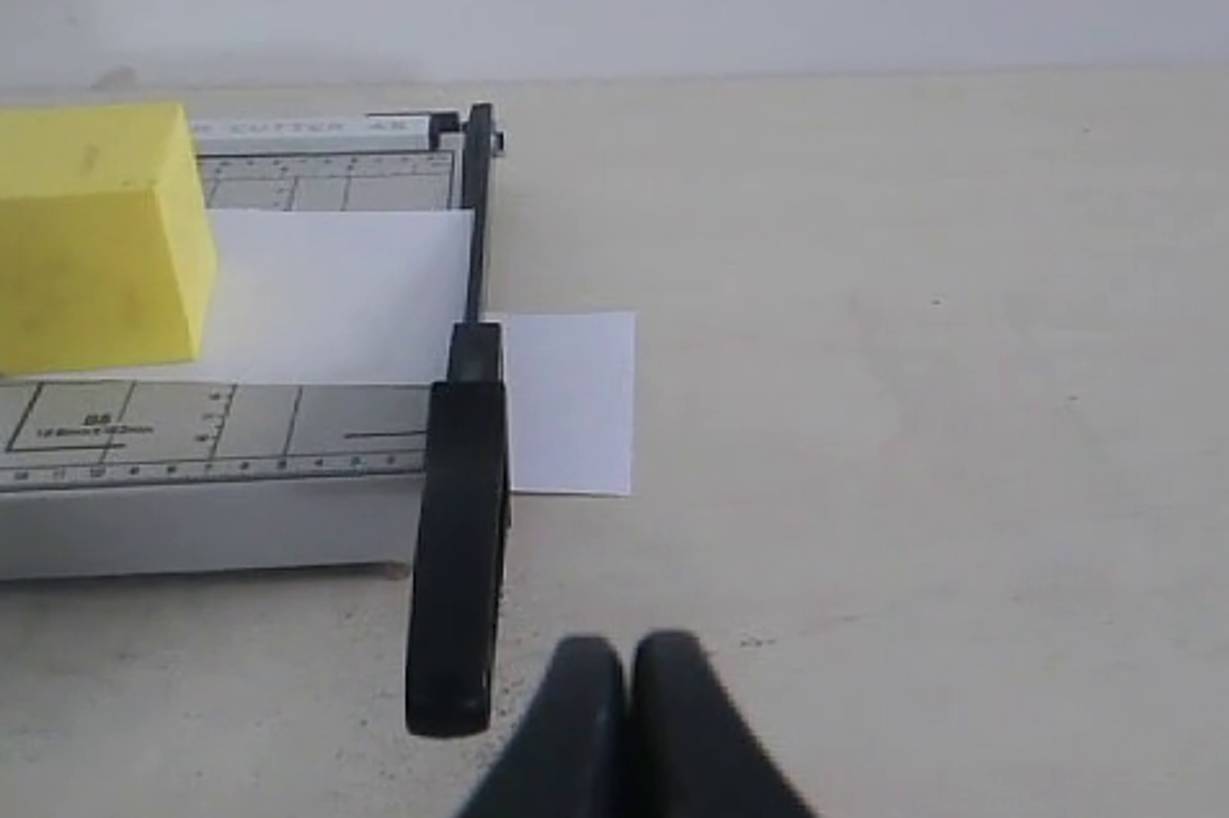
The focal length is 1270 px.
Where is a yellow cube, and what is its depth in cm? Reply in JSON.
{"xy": [73, 212], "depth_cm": 36.2}
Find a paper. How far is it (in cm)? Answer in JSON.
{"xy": [331, 298], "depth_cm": 42.7}
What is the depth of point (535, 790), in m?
0.087
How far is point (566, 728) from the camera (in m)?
0.095
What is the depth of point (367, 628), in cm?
36.0
